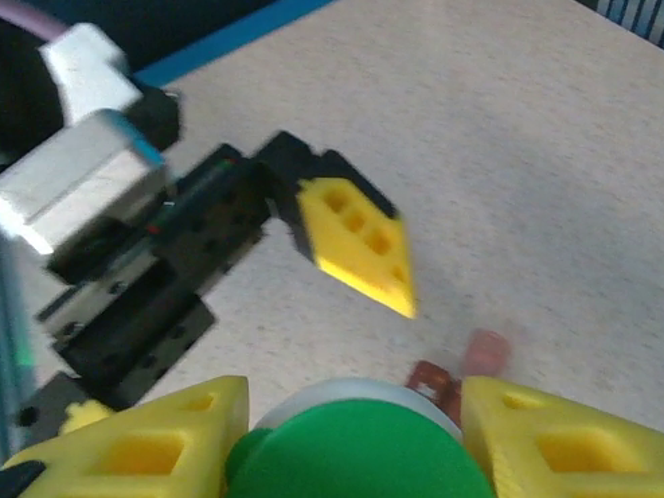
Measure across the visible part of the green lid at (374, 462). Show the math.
Actual span ≈ 3.3 cm
Opposite edges: (231, 462), (473, 462)
Span in the image = 473 - 231 = 242 px
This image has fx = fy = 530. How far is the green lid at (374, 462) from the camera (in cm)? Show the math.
Depth = focal length × actual span / span in the image = 530 × 3.3 / 242 = 7.2 cm
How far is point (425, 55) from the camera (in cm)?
62.6
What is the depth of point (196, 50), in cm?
73.5
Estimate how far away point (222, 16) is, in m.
0.741
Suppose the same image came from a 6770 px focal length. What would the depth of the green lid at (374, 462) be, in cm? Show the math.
Depth = focal length × actual span / span in the image = 6770 × 3.3 / 242 = 92.3 cm
